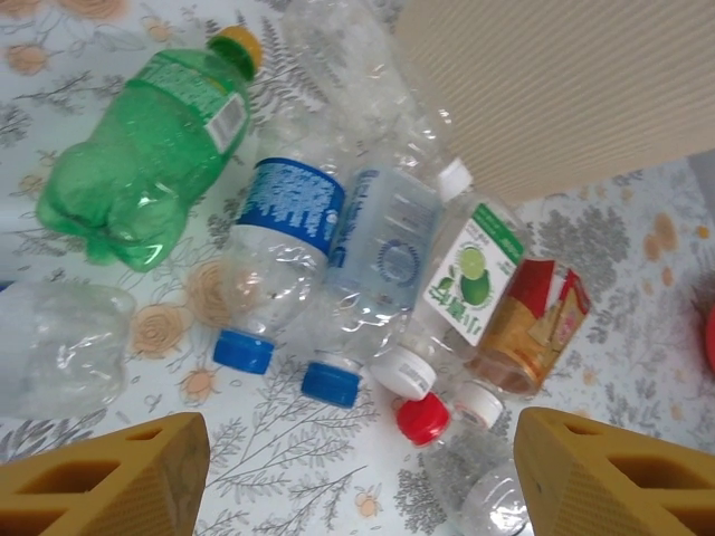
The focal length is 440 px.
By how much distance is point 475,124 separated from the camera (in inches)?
12.90

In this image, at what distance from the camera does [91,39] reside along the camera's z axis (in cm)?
25.1

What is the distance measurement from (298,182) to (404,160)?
0.085 metres

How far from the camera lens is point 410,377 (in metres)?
0.264

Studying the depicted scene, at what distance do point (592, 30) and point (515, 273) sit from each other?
16.1cm

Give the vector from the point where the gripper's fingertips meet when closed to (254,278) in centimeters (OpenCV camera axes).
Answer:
(-5.2, -3.0, 13.2)

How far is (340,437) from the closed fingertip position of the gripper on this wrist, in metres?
0.200

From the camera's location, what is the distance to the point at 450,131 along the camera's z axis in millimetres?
296

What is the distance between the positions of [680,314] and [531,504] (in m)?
0.526

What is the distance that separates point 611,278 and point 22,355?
1.567 ft

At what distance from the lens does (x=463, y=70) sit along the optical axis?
311mm

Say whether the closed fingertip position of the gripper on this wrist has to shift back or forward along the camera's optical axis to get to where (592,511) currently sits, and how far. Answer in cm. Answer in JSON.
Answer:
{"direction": "back", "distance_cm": 2.9}

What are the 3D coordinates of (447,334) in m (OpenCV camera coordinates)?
(0.061, 0.042, 0.282)

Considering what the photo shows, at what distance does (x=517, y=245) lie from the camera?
1.064 ft

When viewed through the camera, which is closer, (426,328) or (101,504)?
(101,504)

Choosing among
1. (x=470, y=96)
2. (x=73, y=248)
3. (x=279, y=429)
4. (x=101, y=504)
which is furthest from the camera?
(x=470, y=96)

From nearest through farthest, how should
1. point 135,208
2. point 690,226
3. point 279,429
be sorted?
point 135,208, point 279,429, point 690,226

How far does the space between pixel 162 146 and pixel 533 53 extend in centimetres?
22.1

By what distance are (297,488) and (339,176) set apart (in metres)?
0.185

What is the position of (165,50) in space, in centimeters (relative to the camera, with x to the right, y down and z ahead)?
(-9.8, -11.4, 22.8)

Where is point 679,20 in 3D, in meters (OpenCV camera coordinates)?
(0.155, -0.118, 0.208)

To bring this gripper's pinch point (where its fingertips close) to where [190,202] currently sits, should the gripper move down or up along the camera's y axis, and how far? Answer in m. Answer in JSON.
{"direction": "up", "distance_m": 0.067}

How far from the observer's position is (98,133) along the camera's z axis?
0.196 metres

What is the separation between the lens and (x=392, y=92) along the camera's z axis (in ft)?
1.116

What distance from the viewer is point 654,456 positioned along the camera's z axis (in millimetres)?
70

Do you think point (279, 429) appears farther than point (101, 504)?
Yes

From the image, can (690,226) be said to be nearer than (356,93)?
No
